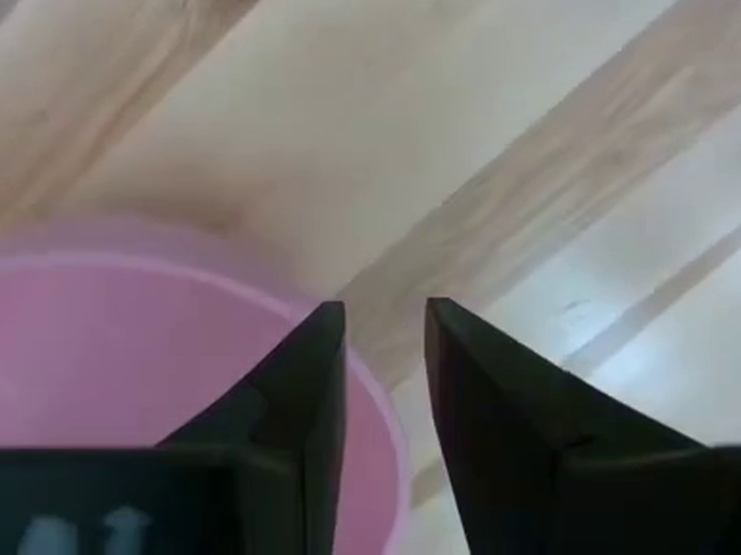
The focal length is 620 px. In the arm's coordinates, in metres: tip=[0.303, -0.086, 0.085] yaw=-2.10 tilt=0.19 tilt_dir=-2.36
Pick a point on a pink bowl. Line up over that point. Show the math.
Pink bowl: at (14, 353)
Going straight down, the gripper lands at: (305, 168)
Error right in the image ≈ -0.096 m
Error up in the image ≈ -0.052 m
Image right, in the arm's axes = (cos(yaw), sin(yaw)) = (cos(-2.10), sin(-2.10)) = (-0.505, -0.863)
Image up, in the arm's axes = (-sin(yaw), cos(yaw)) = (0.863, -0.505)
Move = error right × image right + error up × image up = -0.096 × (-0.505, -0.863) + (-0.052) × (0.863, -0.505) = (0.004, 0.109) m
New position = tip + move = (0.303, -0.086) + (0.004, 0.109) = (0.307, 0.023) m
Distance to move = √(0.004² + 0.109²) = 0.109 m
Lined up before moving (within 0.02 m)? 0.109 ≥ 0.02, so no
